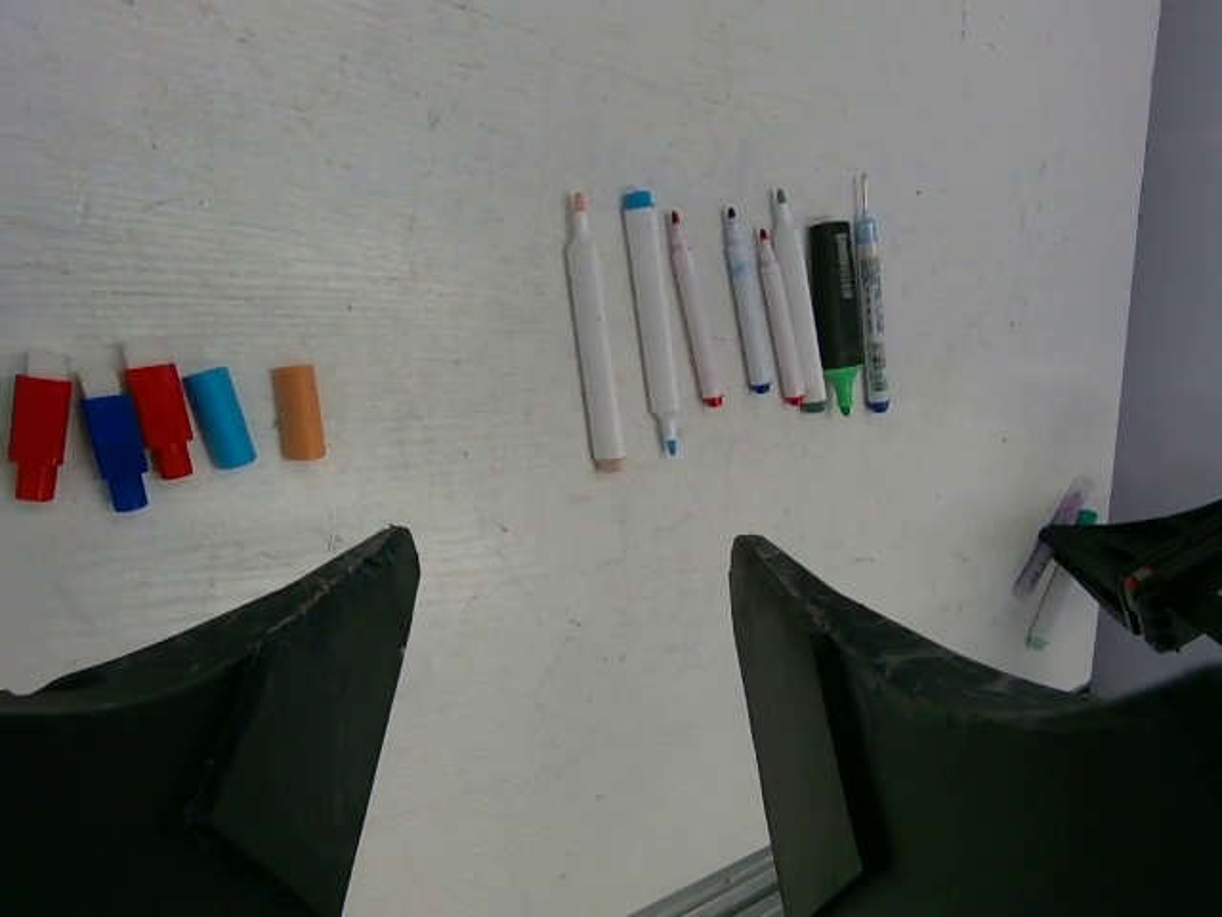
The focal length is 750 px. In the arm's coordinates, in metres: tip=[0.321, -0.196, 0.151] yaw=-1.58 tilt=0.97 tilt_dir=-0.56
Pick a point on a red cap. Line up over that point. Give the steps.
Red cap: pixel (41, 400)
Where the gripper would land: (343, 482)
Gap right in the image ≈ -0.084 m
Gap up in the image ≈ 0.029 m
Image right, in the arm's axes = (cos(yaw), sin(yaw)) = (cos(-1.58), sin(-1.58)) = (-0.009, -1.000)
Image up, in the arm's axes = (-sin(yaw), cos(yaw)) = (1.000, -0.009)
Move = gap right * image right + gap up * image up = -0.084 * (-0.009, -1.000) + 0.029 * (1.000, -0.009) = (0.030, 0.084) m
Goal = tip + move = (0.321, -0.196) + (0.030, 0.084) = (0.351, -0.112) m
Distance to move = sqrt(0.030^2 + 0.084^2) = 0.089 m
Lined up to begin with (within 0.02 m)? 0.089 >= 0.02, so no
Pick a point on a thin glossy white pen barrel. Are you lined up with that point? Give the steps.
Thin glossy white pen barrel: pixel (583, 256)
Where the gripper would land: (343, 482)
Gap right in the image ≈ 0.093 m
Gap up in the image ≈ 0.084 m
Image right, in the arm's axes = (cos(yaw), sin(yaw)) = (cos(-1.58), sin(-1.58)) = (-0.009, -1.000)
Image up, in the arm's axes = (-sin(yaw), cos(yaw)) = (1.000, -0.009)
Move = gap right * image right + gap up * image up = 0.093 * (-0.009, -1.000) + 0.084 * (1.000, -0.009) = (0.083, -0.094) m
Goal = tip + move = (0.321, -0.196) + (0.083, -0.094) = (0.404, -0.290) m
Distance to move = sqrt(0.083^2 + (-0.094)^2) = 0.125 m
Lined up (within 0.02 m)? 0.125 >= 0.02, so no
